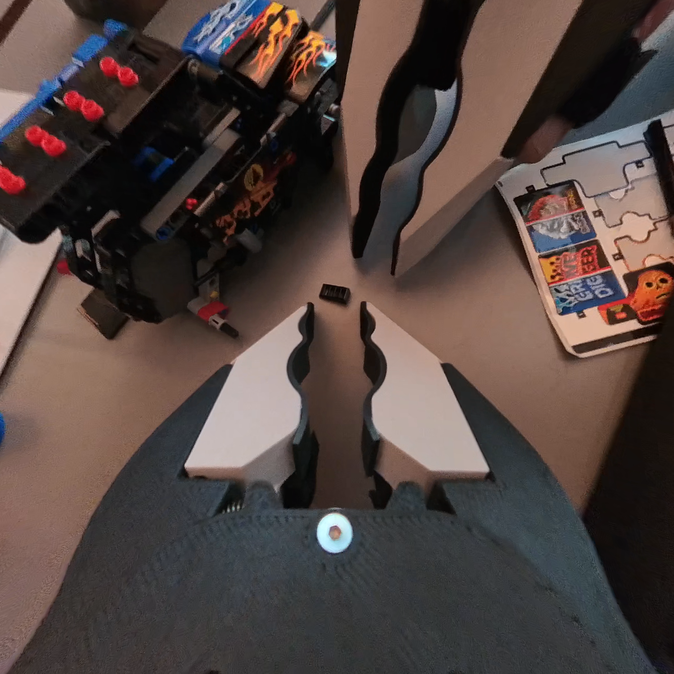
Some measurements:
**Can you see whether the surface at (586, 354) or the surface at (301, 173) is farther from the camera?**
The surface at (301, 173)

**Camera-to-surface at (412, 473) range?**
64 mm

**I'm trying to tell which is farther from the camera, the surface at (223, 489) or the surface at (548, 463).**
The surface at (548, 463)

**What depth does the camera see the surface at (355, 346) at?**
151 mm

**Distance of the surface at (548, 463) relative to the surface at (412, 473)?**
106 mm

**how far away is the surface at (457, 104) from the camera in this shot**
93 mm

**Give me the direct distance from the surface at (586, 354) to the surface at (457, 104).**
120 mm

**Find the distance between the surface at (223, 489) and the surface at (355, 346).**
102 mm

